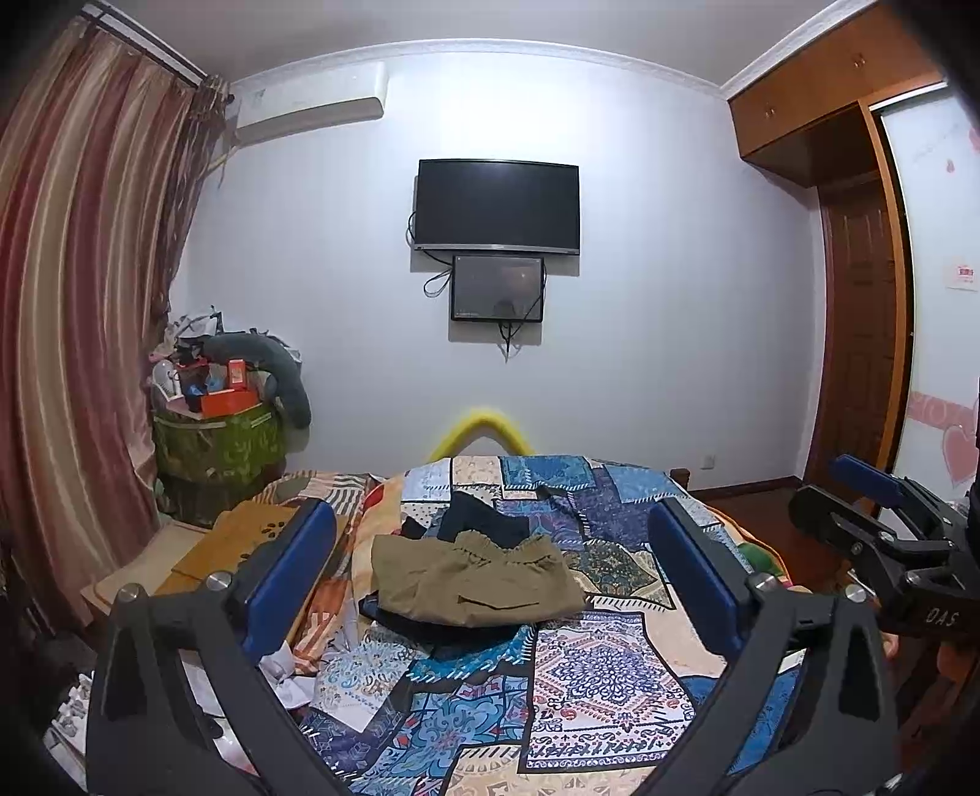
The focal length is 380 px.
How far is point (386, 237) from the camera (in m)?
1.58
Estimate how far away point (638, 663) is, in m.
0.35
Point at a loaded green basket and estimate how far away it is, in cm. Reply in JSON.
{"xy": [217, 441], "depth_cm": 123.8}
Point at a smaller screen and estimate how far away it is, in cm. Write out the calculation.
Position in the image: (497, 288)
Opposite edges: (449, 287), (543, 291)
Size in the image = √((543 - 449)² + (291 - 287)²) = 94 px
True size ≈ 40.3 cm
Distance from the camera = focal length × true size / size in the image = 380 × 40.3 / 94 = 162.9 cm
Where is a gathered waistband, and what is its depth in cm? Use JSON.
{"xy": [497, 557], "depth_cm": 59.7}
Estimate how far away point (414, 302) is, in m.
1.64
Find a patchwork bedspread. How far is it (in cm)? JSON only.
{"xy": [588, 668], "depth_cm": 34.5}
